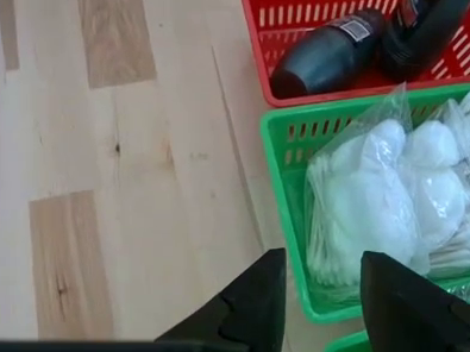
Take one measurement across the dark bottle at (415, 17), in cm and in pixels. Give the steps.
Real span ≈ 4.1 cm
Endpoints: (397, 6), (450, 38)
Apparent span = √((450 - 397)² + (38 - 6)²) = 62 px
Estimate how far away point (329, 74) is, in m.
0.241
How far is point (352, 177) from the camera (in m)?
0.188
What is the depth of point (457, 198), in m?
0.203
